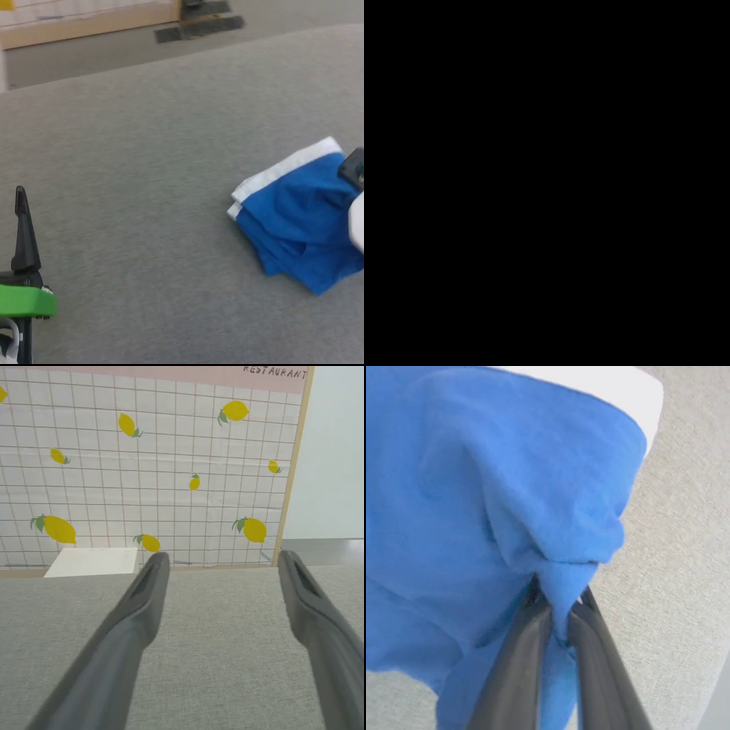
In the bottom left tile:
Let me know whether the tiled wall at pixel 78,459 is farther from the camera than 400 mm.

Yep.

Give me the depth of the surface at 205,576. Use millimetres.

379 mm.

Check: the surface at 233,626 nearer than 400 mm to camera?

Yep.

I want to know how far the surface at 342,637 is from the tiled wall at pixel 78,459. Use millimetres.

798 mm.

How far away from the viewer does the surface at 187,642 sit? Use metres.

0.266 m.

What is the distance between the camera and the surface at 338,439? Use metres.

0.947 m.

